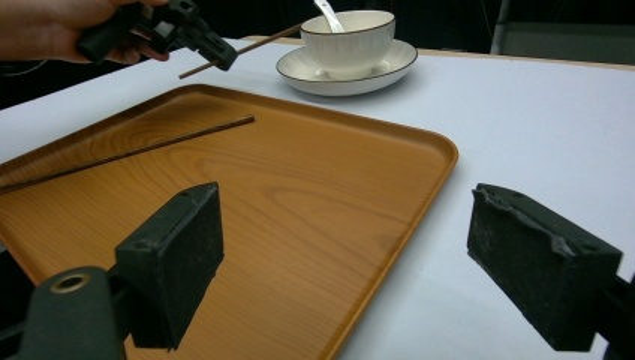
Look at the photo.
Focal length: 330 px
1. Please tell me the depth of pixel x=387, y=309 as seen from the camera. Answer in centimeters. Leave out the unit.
17.1
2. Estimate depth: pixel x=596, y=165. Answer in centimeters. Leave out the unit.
24.9
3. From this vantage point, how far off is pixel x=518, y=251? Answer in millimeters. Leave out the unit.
78
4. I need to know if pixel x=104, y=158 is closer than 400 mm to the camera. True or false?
true
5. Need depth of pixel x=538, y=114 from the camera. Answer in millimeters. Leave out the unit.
320
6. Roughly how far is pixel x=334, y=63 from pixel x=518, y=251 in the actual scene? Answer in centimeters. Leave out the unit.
33.7
